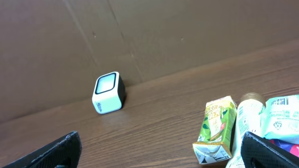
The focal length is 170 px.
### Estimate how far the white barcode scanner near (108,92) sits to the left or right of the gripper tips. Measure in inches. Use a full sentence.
With respect to the gripper tips, the lateral displacement of the white barcode scanner near (108,92) is 6 inches left.

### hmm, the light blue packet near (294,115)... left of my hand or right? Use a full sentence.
With respect to the fingers, the light blue packet near (294,115) is located on the right.

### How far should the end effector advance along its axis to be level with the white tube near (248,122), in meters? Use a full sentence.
The forward offset of the white tube near (248,122) from the gripper's fingertips along the gripper's axis is 0.13 meters.

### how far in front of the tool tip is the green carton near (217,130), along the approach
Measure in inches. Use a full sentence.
To be level with the green carton near (217,130), the gripper must still advance 5 inches.

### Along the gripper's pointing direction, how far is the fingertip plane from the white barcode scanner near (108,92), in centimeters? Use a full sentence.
Moving straight along its axis, the tool tip reaches the level of the white barcode scanner near (108,92) after 38 centimeters.

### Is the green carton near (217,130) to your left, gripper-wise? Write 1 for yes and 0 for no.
0

